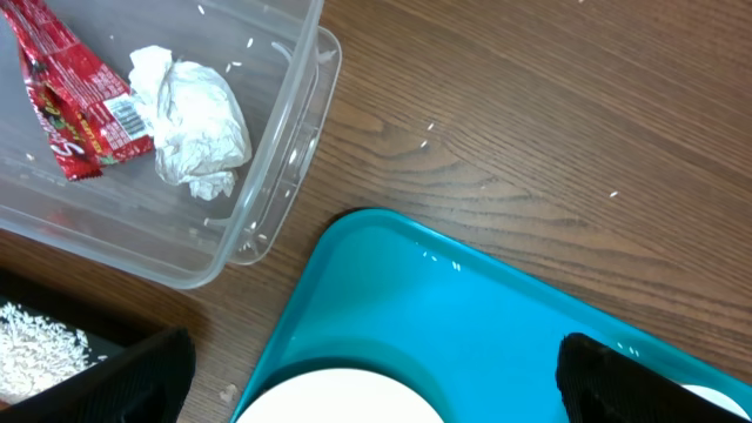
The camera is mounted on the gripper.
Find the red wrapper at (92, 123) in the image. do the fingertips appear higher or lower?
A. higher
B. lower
B
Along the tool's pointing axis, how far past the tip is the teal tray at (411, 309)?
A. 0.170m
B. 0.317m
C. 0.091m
A
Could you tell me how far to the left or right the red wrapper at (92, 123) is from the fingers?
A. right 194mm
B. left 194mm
B
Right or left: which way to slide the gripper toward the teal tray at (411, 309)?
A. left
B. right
B
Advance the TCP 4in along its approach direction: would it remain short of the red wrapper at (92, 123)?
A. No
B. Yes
B
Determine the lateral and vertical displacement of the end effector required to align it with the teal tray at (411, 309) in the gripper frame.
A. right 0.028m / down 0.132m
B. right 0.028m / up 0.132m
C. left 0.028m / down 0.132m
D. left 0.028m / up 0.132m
A
